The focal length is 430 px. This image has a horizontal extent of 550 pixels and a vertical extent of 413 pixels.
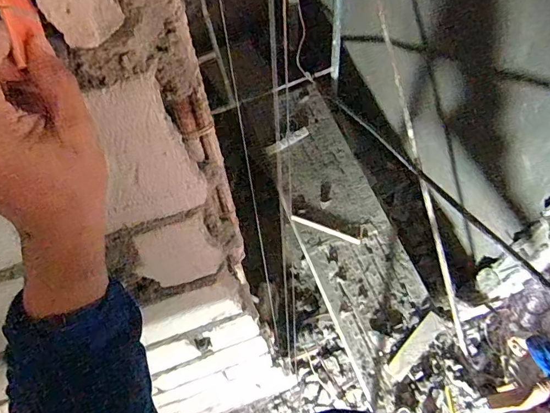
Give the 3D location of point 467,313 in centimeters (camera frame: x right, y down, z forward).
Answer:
(91.6, 50.8, 202.8)

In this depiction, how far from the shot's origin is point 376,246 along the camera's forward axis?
1.854 m

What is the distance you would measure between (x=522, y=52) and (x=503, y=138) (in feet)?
0.992

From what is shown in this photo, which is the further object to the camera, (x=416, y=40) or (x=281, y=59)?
(x=281, y=59)

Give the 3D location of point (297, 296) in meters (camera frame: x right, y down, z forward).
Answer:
(0.113, 0.462, 2.198)

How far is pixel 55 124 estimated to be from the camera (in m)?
0.226

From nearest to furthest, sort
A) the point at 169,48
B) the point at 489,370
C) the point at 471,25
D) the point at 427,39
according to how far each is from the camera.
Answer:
1. the point at 169,48
2. the point at 471,25
3. the point at 427,39
4. the point at 489,370

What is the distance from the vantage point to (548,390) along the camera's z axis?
4.935 ft

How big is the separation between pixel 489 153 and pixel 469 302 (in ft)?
2.535

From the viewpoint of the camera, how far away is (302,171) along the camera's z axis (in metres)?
2.048

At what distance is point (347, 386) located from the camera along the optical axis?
204.3cm

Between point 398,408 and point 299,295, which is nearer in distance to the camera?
point 398,408

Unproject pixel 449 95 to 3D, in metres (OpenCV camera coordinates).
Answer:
(0.705, -0.447, 1.711)

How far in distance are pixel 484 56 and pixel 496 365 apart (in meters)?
1.417

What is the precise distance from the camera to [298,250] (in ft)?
7.364

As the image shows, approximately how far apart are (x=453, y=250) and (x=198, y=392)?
1296mm

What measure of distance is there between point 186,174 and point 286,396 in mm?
1888

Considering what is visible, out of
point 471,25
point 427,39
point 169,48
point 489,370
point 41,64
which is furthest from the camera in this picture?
point 489,370

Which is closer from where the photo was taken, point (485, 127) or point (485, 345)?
point (485, 127)

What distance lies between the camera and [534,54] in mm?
1261

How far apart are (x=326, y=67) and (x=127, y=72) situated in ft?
7.008

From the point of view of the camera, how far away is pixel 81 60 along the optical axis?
28.7cm

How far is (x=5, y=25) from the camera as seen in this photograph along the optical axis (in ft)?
0.726
